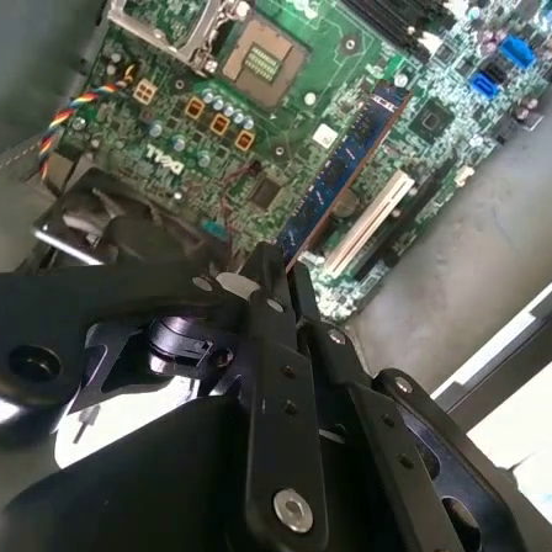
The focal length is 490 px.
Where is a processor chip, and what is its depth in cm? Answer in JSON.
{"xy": [265, 60], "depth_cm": 29.4}
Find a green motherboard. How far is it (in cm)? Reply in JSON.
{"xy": [290, 77], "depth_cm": 29.9}
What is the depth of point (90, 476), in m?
0.063
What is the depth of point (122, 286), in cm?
9.6
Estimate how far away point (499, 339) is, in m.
0.216
